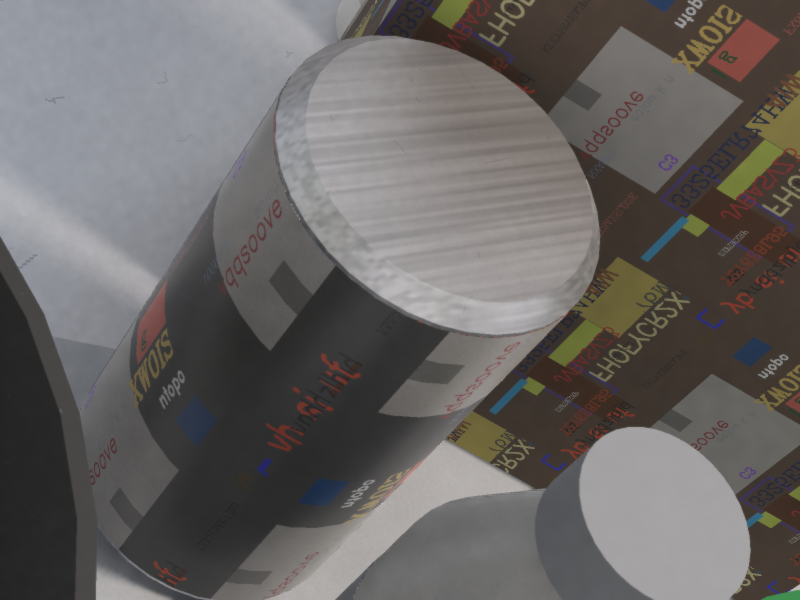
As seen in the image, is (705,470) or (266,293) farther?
(266,293)

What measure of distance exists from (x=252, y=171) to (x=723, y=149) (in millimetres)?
100

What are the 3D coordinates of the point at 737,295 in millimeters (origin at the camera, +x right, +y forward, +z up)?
(73, 378, 1)

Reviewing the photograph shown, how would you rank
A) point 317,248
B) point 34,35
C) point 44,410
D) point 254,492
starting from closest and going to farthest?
point 44,410
point 317,248
point 254,492
point 34,35

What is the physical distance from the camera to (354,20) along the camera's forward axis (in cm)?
42.4

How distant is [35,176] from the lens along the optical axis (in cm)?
42.7

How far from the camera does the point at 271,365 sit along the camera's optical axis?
31.7cm

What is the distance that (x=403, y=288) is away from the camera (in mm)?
295

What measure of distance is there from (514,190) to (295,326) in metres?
0.047

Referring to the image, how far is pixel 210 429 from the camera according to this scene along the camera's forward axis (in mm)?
337

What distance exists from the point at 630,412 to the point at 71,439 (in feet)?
0.617

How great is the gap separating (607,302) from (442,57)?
8.6 cm

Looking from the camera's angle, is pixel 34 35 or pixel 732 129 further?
pixel 34 35

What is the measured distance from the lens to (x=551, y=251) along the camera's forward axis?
0.313 metres

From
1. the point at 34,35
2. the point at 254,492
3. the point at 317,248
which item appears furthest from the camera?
the point at 34,35

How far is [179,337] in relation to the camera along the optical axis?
0.336m

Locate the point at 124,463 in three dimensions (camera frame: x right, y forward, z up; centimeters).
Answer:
(-5.7, 36.2, -3.4)

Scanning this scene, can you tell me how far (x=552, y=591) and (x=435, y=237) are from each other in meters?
0.069

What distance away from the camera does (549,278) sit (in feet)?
1.014

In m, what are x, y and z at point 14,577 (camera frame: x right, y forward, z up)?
(-0.060, 0.271, -0.043)

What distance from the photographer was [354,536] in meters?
0.412

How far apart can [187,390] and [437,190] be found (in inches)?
2.61

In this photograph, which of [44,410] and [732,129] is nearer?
[44,410]
